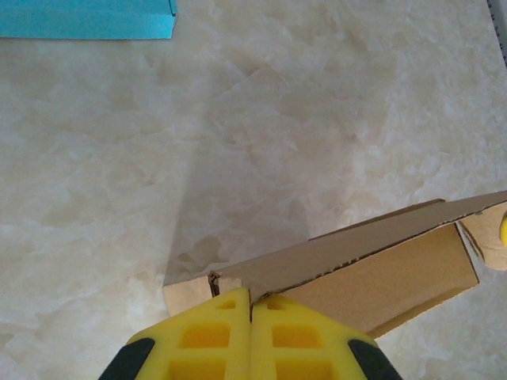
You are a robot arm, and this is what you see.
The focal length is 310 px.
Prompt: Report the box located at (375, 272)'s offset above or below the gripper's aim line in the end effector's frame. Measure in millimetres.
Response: down by 25 mm

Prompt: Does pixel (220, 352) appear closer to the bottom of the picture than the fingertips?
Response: yes

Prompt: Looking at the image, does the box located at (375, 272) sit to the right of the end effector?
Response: yes

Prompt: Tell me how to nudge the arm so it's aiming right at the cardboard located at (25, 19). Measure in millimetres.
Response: left by 166 mm / up by 87 mm

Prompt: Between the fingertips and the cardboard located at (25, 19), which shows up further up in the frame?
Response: the cardboard located at (25, 19)

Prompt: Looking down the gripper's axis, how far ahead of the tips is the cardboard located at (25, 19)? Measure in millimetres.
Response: 189 mm

